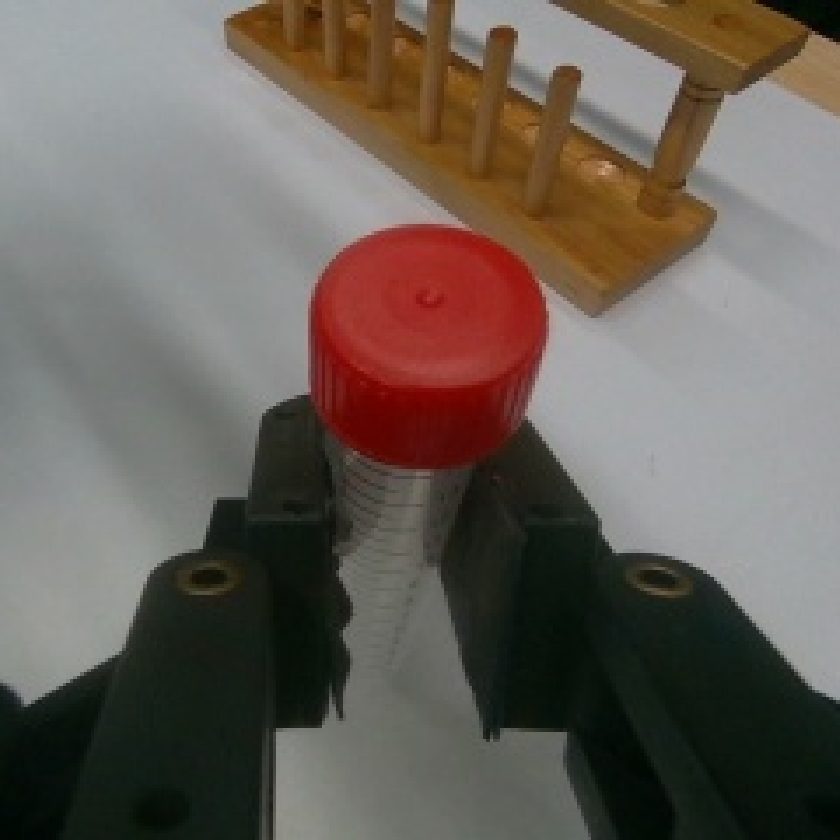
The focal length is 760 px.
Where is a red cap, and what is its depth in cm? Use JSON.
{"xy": [425, 309], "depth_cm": 5.6}
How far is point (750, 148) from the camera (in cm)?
33.4
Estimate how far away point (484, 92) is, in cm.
27.3
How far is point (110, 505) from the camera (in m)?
0.24
